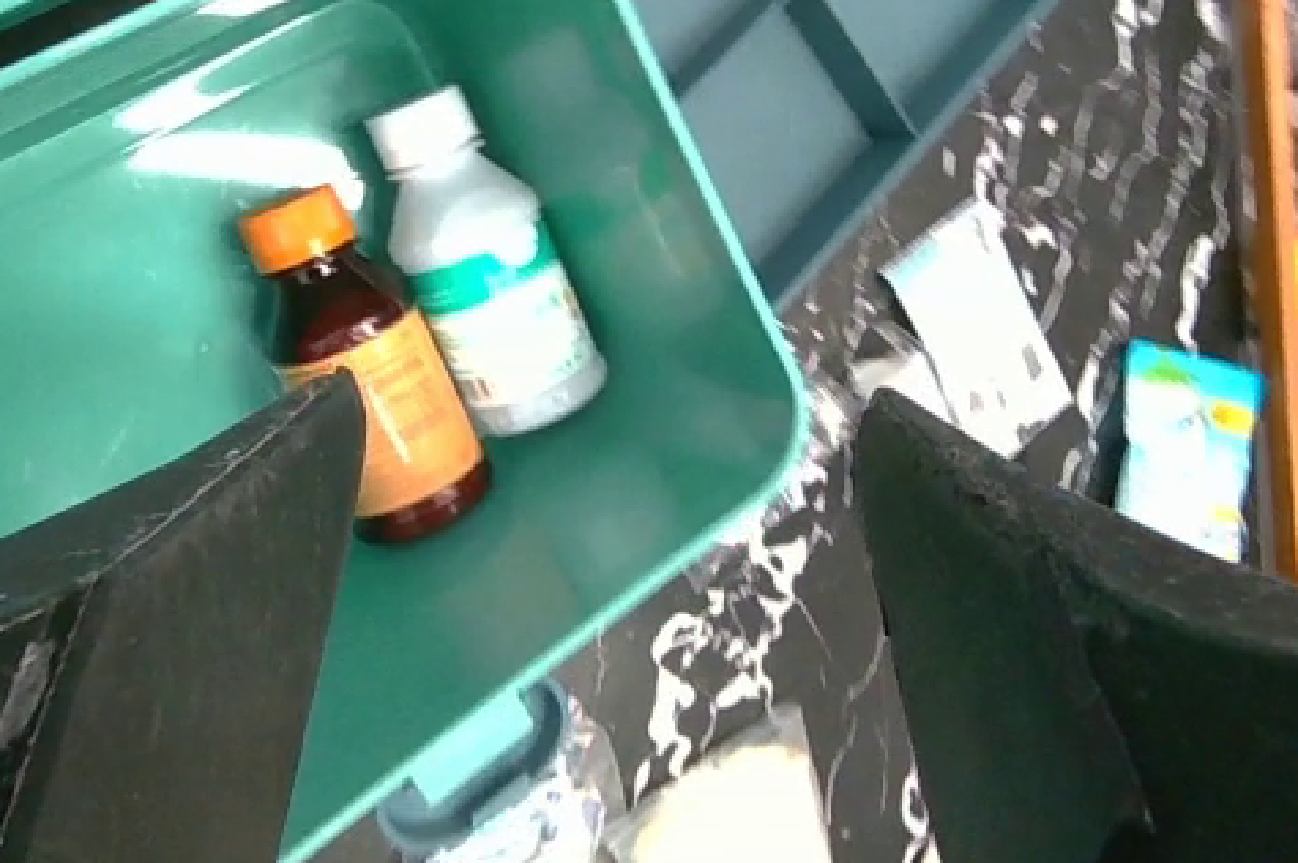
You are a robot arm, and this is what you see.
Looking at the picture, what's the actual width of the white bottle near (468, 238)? Around 41 mm across.
